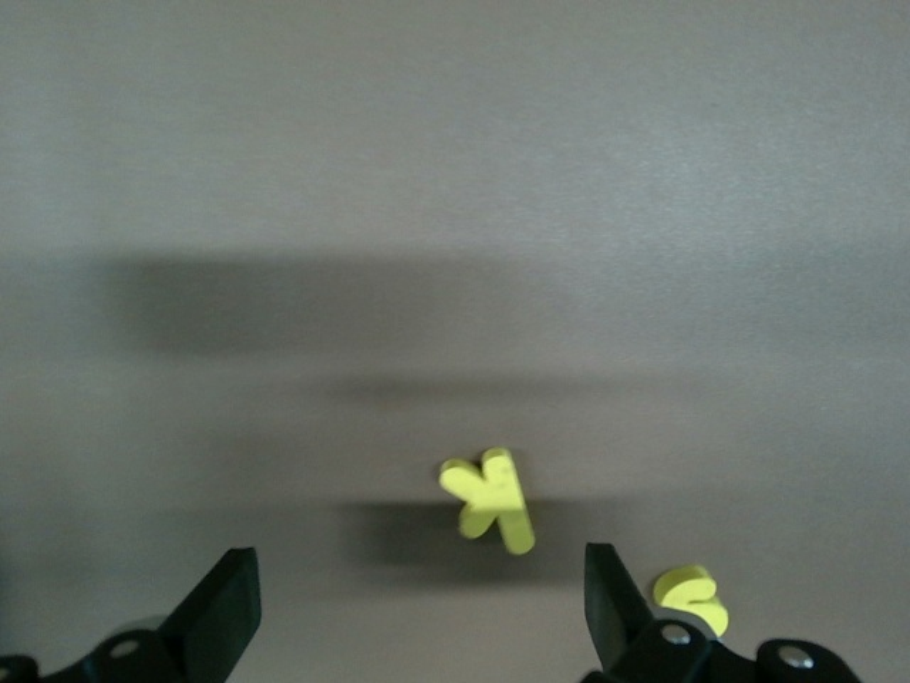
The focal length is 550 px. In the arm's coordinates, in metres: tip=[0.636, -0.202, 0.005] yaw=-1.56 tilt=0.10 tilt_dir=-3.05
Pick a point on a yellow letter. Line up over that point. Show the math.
Yellow letter: at (491, 491)
Spot straight below the gripper: (426, 534)
Error right in the image ≈ 0.020 m
Error up in the image ≈ 0.016 m
Image right, in the arm's axes = (cos(yaw), sin(yaw)) = (cos(-1.56), sin(-1.56)) = (0.011, -1.000)
Image up, in the arm's axes = (-sin(yaw), cos(yaw)) = (1.000, 0.011)
Move = error right · image right + error up · image up = 0.020 · (0.011, -1.000) + 0.016 · (1.000, 0.011) = (0.016, -0.020) m
New position = tip + move = (0.636, -0.202) + (0.016, -0.020) = (0.652, -0.222) m
Distance to move = √(0.016² + (-0.020)²) = 0.026 m
Lined up before moving (within 0.02 m)? 0.026 ≥ 0.02, so no
